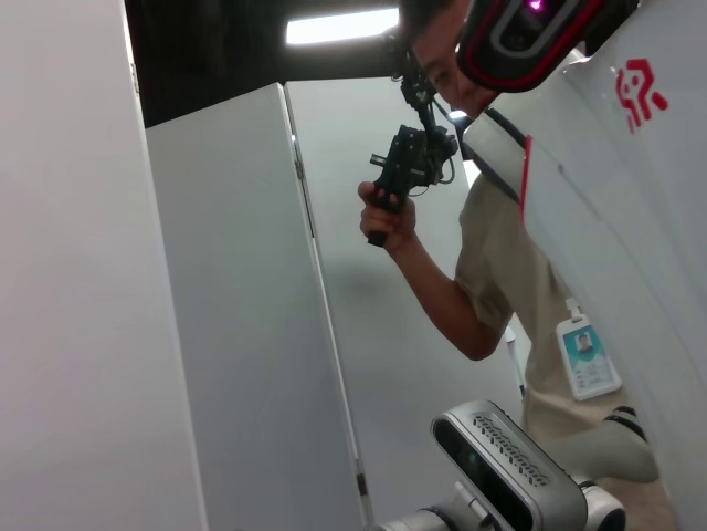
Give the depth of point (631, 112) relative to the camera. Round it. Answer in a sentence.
From the lens, point (631, 112) is about 30 centimeters away.

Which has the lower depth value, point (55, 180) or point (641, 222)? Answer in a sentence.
Looking at point (55, 180) and point (641, 222), the camera sits closer to point (641, 222).

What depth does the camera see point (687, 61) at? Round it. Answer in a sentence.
Looking through the camera, point (687, 61) is about 26 centimeters away.

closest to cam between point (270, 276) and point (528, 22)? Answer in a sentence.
From the camera's viewpoint, the closer of point (270, 276) and point (528, 22) is point (528, 22).

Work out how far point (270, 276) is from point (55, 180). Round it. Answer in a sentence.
Point (55, 180) lies at a distance from point (270, 276) of about 55 centimeters.

